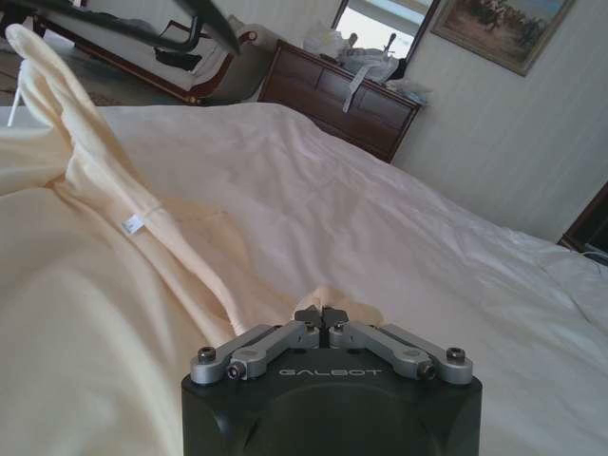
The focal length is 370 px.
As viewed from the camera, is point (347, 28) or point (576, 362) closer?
point (576, 362)

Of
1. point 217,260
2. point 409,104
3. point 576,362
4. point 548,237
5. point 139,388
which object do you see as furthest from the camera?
point 548,237

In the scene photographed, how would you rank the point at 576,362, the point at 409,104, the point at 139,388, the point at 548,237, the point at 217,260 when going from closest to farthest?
the point at 139,388
the point at 217,260
the point at 576,362
the point at 409,104
the point at 548,237

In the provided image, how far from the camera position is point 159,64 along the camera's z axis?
2.788 meters

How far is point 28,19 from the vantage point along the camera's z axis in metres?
2.826

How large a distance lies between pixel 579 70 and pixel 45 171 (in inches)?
138.62

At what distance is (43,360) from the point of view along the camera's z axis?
0.223 metres

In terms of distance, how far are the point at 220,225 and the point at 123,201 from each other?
0.382 ft

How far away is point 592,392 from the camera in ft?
1.551

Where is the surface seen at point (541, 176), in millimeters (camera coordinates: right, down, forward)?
(1987, -447, 3023)

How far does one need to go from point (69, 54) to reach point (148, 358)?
4094 mm

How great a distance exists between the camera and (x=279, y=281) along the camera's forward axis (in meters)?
0.408

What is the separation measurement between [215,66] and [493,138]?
7.474 ft

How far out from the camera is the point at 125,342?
252 mm

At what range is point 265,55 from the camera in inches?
117.20

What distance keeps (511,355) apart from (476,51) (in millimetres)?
3056

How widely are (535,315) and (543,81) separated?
2.943 m

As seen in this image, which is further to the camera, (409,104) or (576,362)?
(409,104)

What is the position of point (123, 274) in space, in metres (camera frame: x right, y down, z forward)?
(-0.148, 0.037, 0.312)

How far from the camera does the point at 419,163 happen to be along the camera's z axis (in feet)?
10.659

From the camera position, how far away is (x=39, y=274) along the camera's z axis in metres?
0.277

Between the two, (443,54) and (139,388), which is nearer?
(139,388)

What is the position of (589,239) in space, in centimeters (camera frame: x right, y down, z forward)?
(228.4, 7.2, 290.1)
